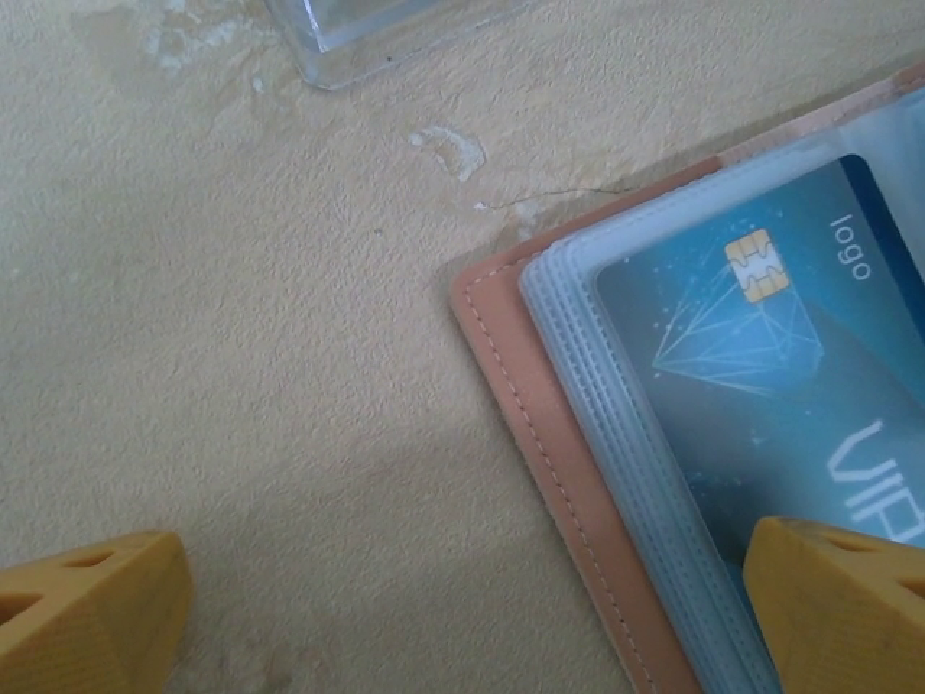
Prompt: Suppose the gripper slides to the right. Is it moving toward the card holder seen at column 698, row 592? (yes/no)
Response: Yes

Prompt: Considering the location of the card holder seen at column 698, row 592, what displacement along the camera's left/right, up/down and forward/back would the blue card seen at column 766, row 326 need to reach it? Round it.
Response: 1 cm left, 5 cm down and 0 cm forward

